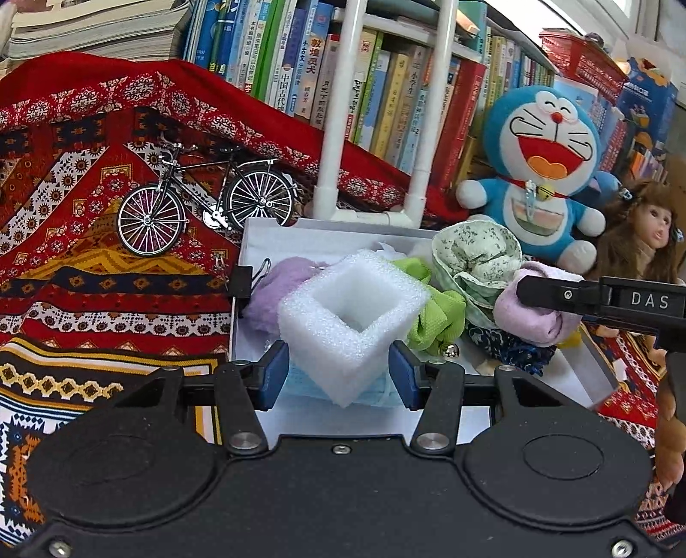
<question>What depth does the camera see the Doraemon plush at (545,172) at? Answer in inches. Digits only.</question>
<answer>12.7</answer>
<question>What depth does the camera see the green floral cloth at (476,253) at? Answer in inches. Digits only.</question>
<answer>8.2</answer>
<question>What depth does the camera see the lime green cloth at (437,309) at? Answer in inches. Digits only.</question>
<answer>7.5</answer>
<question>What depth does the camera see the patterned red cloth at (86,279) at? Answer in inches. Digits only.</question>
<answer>8.1</answer>
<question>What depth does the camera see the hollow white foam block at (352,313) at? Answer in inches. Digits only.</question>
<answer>6.3</answer>
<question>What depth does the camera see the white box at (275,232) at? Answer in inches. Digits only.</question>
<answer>11.2</answer>
